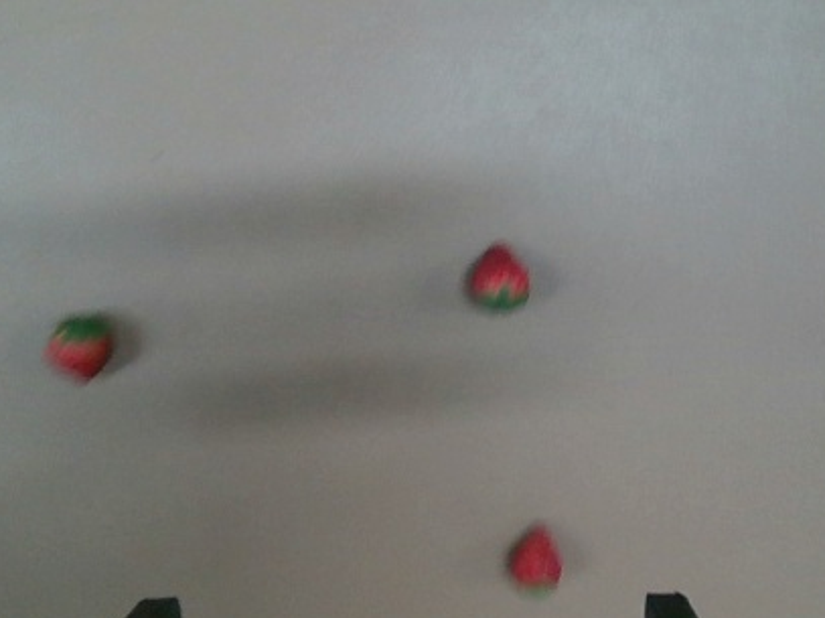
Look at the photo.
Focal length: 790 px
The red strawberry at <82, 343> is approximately 0.030m in width.
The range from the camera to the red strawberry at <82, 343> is 0.415m.
